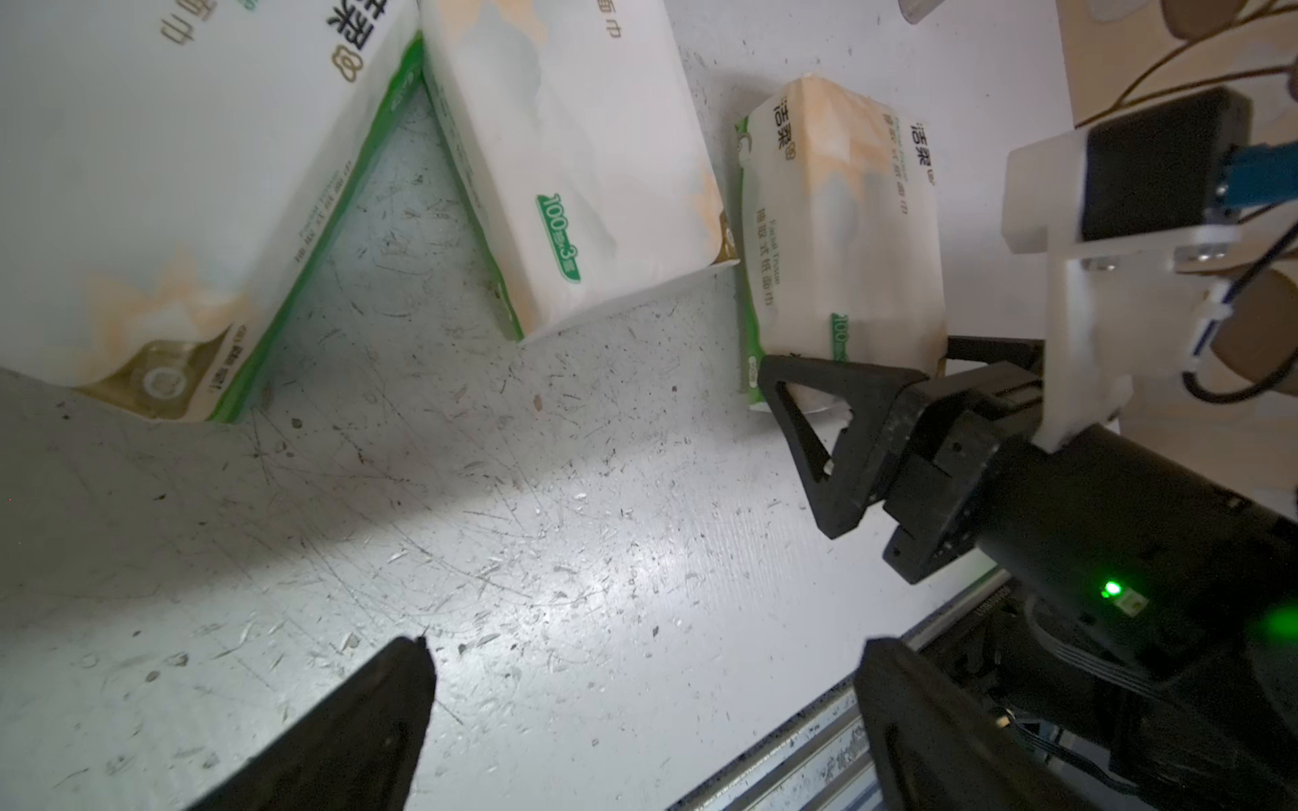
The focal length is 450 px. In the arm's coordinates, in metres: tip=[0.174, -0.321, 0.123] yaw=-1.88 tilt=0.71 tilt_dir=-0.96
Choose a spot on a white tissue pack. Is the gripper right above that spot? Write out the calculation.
White tissue pack: pixel (556, 80)
Spot straight below the gripper: (527, 550)
Gap right in the picture ≈ -0.007 m, after correcting for the viewing angle (in raw pixels, the point is right of the landing spot)
Gap up in the picture ≈ 0.152 m
Picture right, in the arm's axes = (cos(yaw), sin(yaw)) = (cos(-1.88), sin(-1.88)) = (-0.304, -0.953)
Picture up, in the arm's axes = (-sin(yaw), cos(yaw)) = (0.953, -0.304)
Move = gap right · picture right + gap up · picture up = -0.007 · (-0.304, -0.953) + 0.152 · (0.953, -0.304) = (0.147, -0.040) m
Goal = tip + move = (0.174, -0.321) + (0.147, -0.040) = (0.321, -0.361) m
Length of the move = √(0.147² + (-0.040)²) = 0.152 m
Lined up (within 0.02 m)? 0.152 ≥ 0.02, so no
